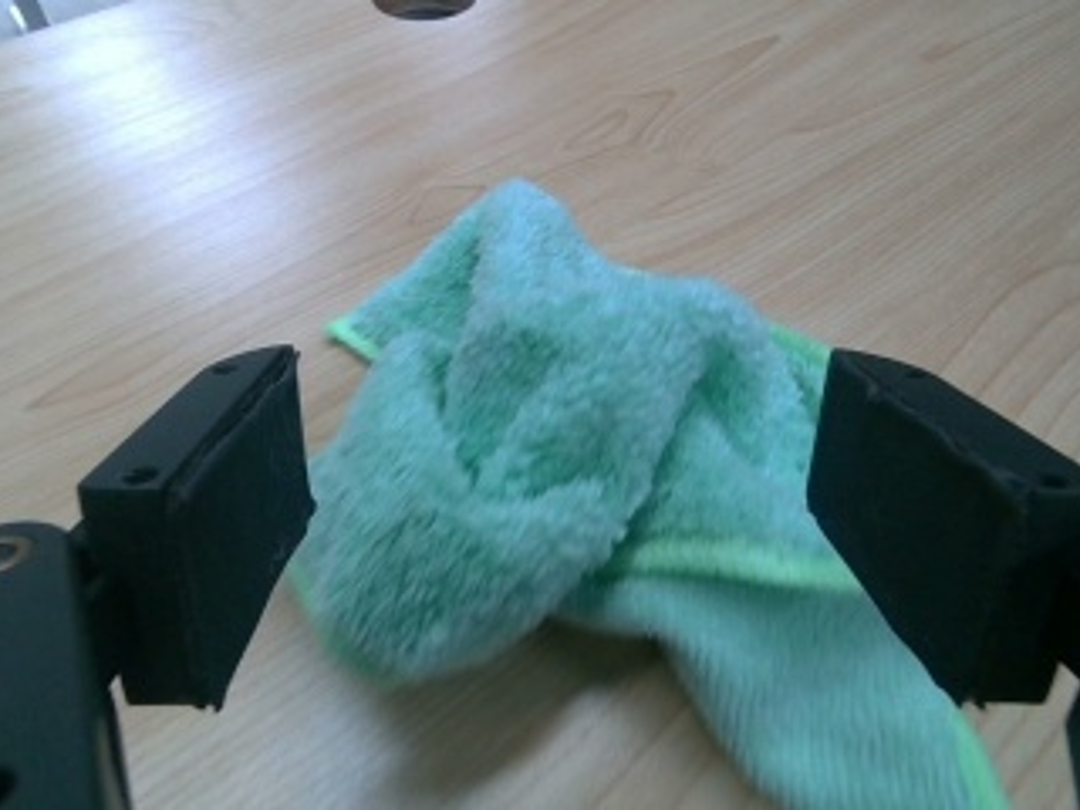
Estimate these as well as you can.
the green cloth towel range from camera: 12.8 cm
